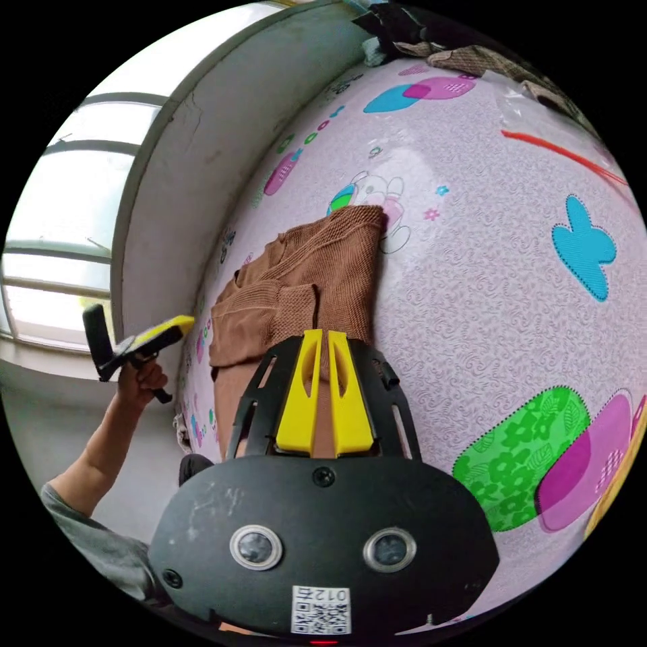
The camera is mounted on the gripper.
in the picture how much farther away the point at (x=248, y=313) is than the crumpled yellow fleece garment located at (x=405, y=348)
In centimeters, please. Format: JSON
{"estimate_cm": null}

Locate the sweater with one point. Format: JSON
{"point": [323, 270]}

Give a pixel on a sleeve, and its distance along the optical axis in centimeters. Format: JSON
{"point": [283, 302], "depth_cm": 27.0}

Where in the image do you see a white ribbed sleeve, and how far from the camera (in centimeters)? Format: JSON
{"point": null, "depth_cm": null}

